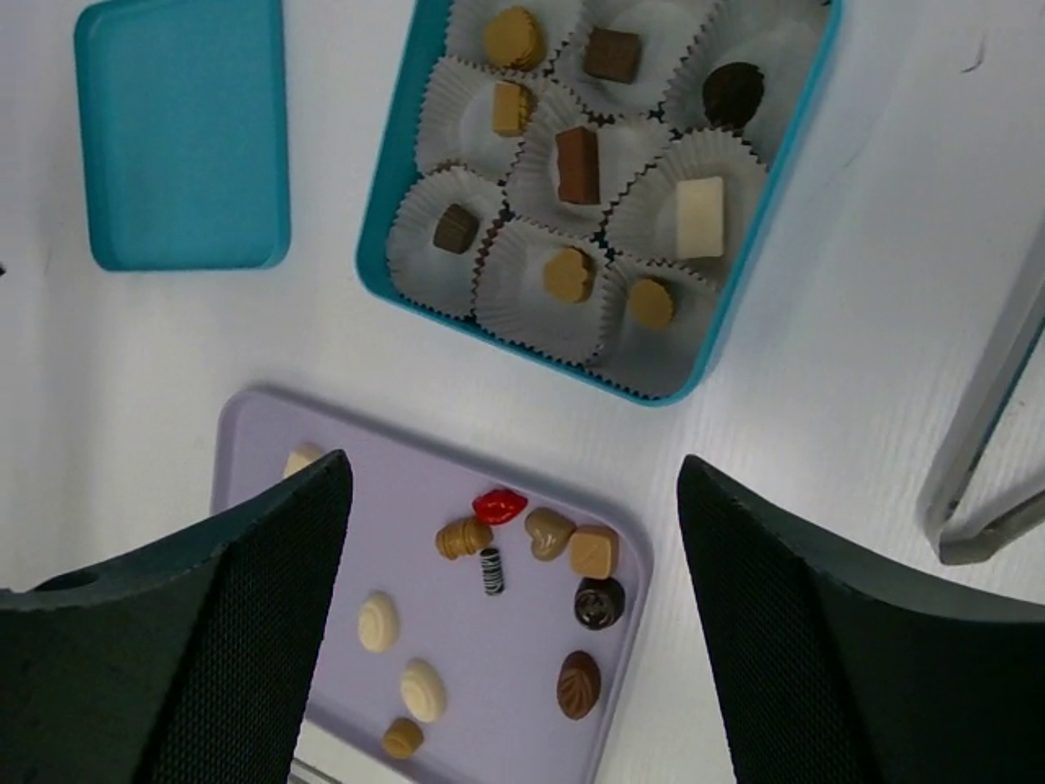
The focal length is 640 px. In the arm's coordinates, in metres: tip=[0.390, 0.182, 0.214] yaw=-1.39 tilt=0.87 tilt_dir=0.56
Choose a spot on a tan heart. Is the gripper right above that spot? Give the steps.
Tan heart: at (549, 530)
Going straight down, the gripper lands at: (650, 408)
Gap right in the image ≈ -0.064 m
Gap up in the image ≈ -0.075 m
Image right, in the arm's axes = (cos(yaw), sin(yaw)) = (cos(-1.39), sin(-1.39)) = (0.180, -0.984)
Image up, in the arm's axes = (-sin(yaw), cos(yaw)) = (0.984, 0.180)
Move = gap right · image right + gap up · image up = -0.064 · (0.180, -0.984) + (-0.075) · (0.984, 0.180) = (-0.085, 0.049) m
Goal = tip + move = (0.390, 0.182) + (-0.085, 0.049) = (0.305, 0.231) m
Distance to move = √((-0.085)² + 0.049²) = 0.098 m
Lined up (within 0.02 m)? 0.098 ≥ 0.02, so no
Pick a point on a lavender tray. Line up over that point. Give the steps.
Lavender tray: at (498, 649)
Going straight down, the gripper lands at: (650, 408)
Gap right in the image ≈ -0.101 m
Gap up in the image ≈ -0.156 m
Image right, in the arm's axes = (cos(yaw), sin(yaw)) = (cos(-1.39), sin(-1.39)) = (0.180, -0.984)
Image up, in the arm's axes = (-sin(yaw), cos(yaw)) = (0.984, 0.180)
Move = gap right · image right + gap up · image up = -0.101 · (0.180, -0.984) + (-0.156) · (0.984, 0.180) = (-0.172, 0.071) m
Goal = tip + move = (0.390, 0.182) + (-0.172, 0.071) = (0.218, 0.253) m
Distance to move = √((-0.172)² + 0.071²) = 0.186 m
Lined up already (within 0.02 m)? 0.186 ≥ 0.02, so no
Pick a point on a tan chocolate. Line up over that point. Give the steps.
Tan chocolate: at (593, 543)
Going straight down, the gripper lands at: (650, 408)
Gap right in the image ≈ -0.039 m
Gap up in the image ≈ -0.078 m
Image right, in the arm's axes = (cos(yaw), sin(yaw)) = (cos(-1.39), sin(-1.39)) = (0.180, -0.984)
Image up, in the arm's axes = (-sin(yaw), cos(yaw)) = (0.984, 0.180)
Move = gap right · image right + gap up · image up = -0.039 · (0.180, -0.984) + (-0.078) · (0.984, 0.180) = (-0.084, 0.024) m
Goal = tip + move = (0.390, 0.182) + (-0.084, 0.024) = (0.306, 0.206) m
Distance to move = √((-0.084)² + 0.024²) = 0.087 m
Lined up already (within 0.02 m)? 0.087 ≥ 0.02, so no
